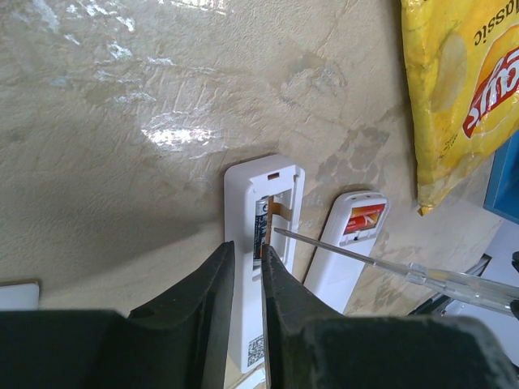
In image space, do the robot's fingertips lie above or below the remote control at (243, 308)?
above
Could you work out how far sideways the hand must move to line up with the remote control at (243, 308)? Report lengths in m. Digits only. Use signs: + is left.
0.003
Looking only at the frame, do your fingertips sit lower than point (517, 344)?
no
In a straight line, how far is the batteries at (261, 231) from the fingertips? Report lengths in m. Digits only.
0.012
